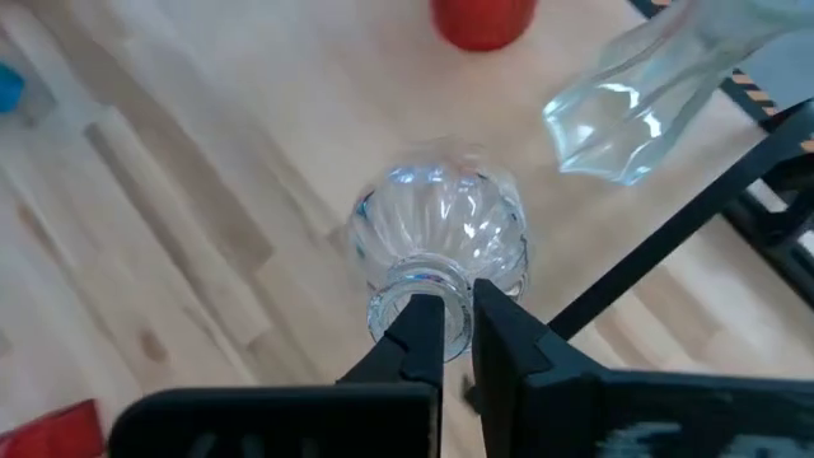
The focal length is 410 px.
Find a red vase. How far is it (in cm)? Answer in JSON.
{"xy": [483, 19], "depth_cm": 19.3}
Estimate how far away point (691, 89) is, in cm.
21.1
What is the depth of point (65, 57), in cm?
42.5
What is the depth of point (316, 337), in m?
0.374
